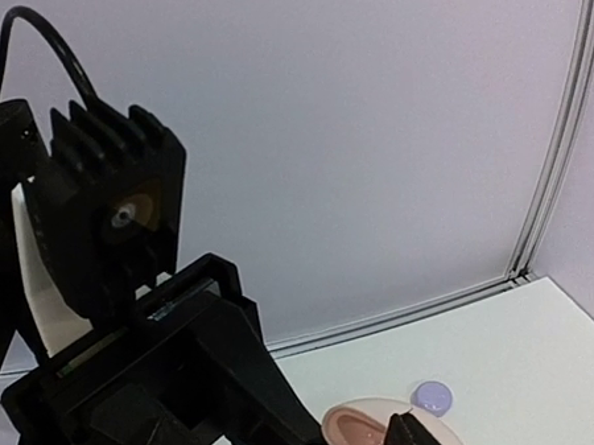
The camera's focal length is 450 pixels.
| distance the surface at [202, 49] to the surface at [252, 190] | 7 inches |
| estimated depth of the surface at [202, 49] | 16 inches |
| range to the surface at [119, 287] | 4 inches |
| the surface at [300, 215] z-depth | 21 inches |
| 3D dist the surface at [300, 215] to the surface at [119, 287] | 17 inches |
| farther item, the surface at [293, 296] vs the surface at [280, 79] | the surface at [293, 296] |
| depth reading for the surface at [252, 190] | 20 inches |
